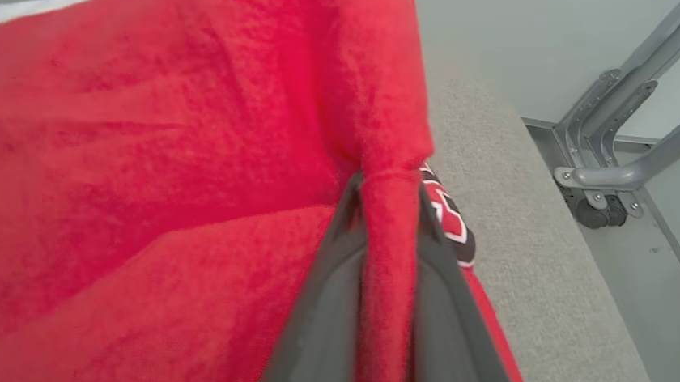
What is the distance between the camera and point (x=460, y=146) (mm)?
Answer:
About 281 mm.
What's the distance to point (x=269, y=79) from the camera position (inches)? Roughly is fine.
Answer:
About 4 in.
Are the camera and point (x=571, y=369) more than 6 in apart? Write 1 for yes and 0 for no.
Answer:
1
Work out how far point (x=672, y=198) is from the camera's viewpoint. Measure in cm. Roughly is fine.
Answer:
About 67 cm.
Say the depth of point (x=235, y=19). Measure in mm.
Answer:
About 107 mm.
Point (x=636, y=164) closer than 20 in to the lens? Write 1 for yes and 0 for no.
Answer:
0
